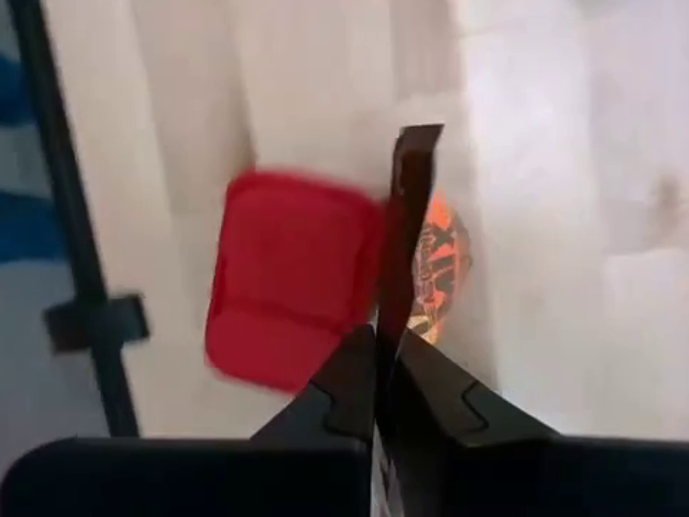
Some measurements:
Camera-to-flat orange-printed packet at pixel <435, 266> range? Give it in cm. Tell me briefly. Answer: Looks like 16 centimeters.
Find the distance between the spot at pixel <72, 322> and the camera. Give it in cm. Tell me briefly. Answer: Depth: 23 centimeters.
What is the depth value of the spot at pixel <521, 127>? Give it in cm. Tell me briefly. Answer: Somewhere near 19 centimeters.
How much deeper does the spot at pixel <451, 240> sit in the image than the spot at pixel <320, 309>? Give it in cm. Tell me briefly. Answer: About 4 centimeters.
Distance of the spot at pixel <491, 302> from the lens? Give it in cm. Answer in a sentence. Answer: It's 20 centimeters away.
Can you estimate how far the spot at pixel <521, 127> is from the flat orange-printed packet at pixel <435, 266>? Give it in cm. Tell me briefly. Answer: About 8 centimeters.
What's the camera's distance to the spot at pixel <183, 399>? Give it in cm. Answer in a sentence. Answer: Its depth is about 24 centimeters.
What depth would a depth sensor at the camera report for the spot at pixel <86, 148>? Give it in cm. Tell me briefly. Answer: Estimated at 22 centimeters.
